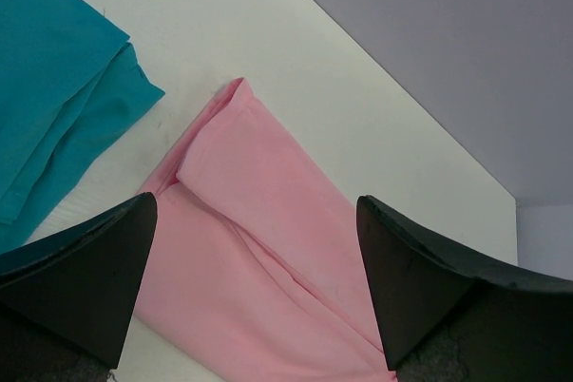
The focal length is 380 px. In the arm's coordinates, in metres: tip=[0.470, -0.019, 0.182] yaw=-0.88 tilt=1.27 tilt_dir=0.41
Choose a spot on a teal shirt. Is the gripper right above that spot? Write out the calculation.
Teal shirt: at (59, 85)
Going straight down, the gripper lands at: (115, 226)
Offset right in the picture ~ -0.054 m
Offset up in the picture ~ 0.084 m
Picture right, in the arm's axes = (cos(yaw), sin(yaw)) = (cos(-0.88), sin(-0.88)) = (0.637, -0.771)
Picture up, in the arm's axes = (-sin(yaw), cos(yaw)) = (0.771, 0.637)
Move = offset right * picture right + offset up * picture up = -0.054 * (0.637, -0.771) + 0.084 * (0.771, 0.637) = (0.030, 0.095) m
New position = tip + move = (0.470, -0.019) + (0.030, 0.095) = (0.500, 0.076) m
Length of the move = sqrt(0.030**2 + 0.095**2) = 0.100 m
Lined up (within 0.02 m)? 0.100 >= 0.02, so no
